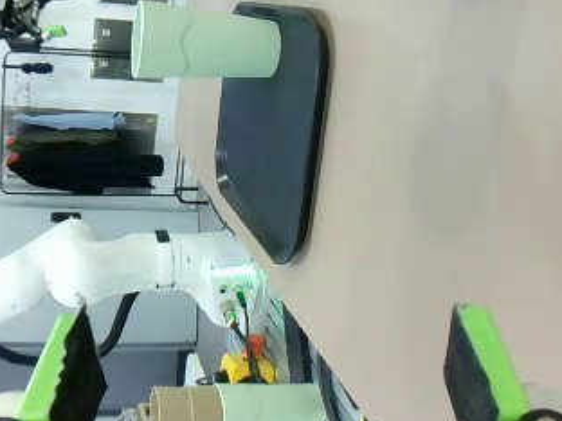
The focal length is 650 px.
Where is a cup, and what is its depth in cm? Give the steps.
Position in the image: (177, 44)
Edges: (202, 76), (209, 14)
Apparent size = √((209 - 202)² + (76 - 14)²) = 62 px
Physical size ≈ 6.9 cm
Depth = focal length · physical size / apparent size = 650 · 6.9 / 62 = 72.3 cm
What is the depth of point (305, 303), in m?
0.636
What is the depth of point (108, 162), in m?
4.485
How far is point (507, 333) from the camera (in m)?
0.347
